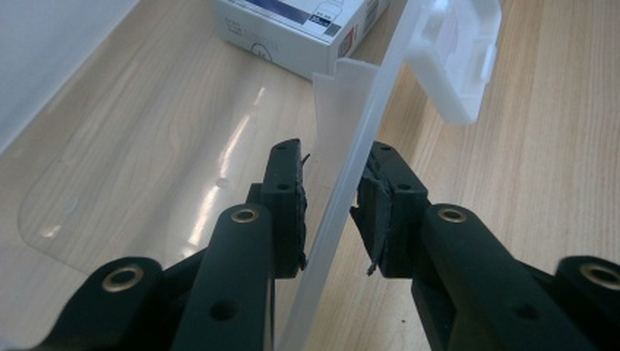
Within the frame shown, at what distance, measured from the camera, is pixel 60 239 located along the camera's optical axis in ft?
0.568

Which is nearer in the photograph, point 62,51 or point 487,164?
point 487,164

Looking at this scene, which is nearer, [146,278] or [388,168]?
[146,278]

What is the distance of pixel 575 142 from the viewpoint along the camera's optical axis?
0.181 metres

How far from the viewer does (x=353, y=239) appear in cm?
16.6

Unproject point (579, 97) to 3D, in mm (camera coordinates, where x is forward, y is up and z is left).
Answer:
(193, 48, -165)

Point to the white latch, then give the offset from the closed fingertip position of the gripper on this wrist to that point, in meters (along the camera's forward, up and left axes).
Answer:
[458, 59], offset (0.022, 0.051, -0.053)

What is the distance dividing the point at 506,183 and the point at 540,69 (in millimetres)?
87

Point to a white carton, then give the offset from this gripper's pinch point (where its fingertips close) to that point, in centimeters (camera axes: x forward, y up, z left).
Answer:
[293,22], offset (6.6, 8.8, 1.9)

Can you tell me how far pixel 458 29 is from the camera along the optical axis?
0.433 ft

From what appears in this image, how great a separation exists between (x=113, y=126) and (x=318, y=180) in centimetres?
13.5

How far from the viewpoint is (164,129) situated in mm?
197

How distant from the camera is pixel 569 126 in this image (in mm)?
185

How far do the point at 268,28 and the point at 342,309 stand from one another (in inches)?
6.31

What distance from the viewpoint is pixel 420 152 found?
0.183 meters

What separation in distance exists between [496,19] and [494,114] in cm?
6.0

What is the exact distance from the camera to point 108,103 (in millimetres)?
207

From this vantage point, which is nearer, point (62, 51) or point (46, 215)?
point (46, 215)

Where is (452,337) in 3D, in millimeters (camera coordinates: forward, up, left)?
(59, -30, -27)
